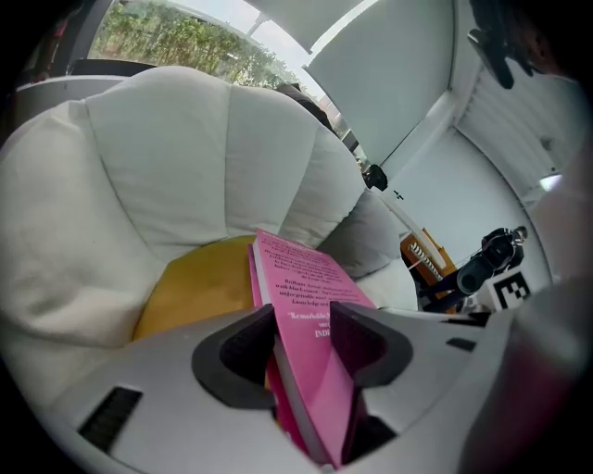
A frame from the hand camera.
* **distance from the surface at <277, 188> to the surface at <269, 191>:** 2.0 centimetres
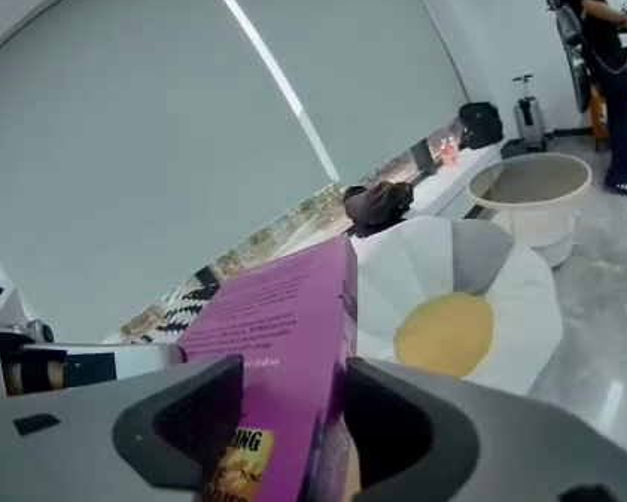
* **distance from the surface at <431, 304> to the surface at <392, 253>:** 26.4 centimetres
